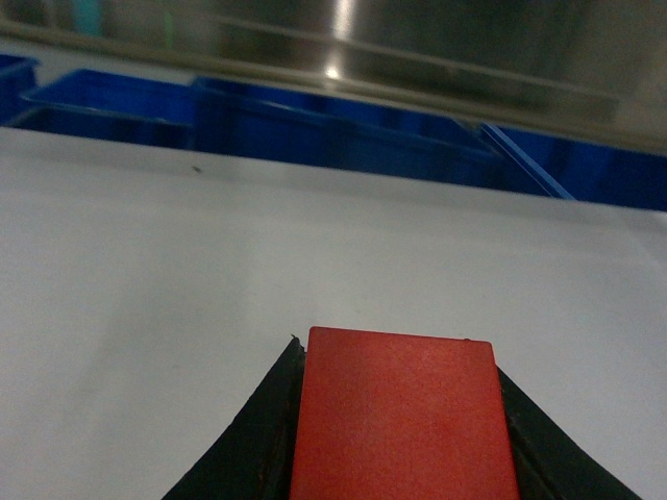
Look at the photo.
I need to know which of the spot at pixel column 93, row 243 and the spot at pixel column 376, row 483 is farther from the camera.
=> The spot at pixel column 93, row 243.
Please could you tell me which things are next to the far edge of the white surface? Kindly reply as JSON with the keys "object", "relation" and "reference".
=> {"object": "blue bins", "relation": "next to", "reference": "white surface"}
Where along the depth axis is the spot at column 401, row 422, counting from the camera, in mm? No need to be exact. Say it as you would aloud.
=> Sixty-nine millimetres.
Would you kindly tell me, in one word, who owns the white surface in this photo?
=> Unknown
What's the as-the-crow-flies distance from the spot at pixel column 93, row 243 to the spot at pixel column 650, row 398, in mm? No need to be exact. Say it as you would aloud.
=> Three hundred forty-nine millimetres.
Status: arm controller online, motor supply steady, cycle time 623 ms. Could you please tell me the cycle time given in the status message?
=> 623 ms
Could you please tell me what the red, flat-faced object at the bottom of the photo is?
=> A red block
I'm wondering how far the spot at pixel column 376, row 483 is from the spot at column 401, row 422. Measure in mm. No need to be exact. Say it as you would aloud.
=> Ten millimetres.
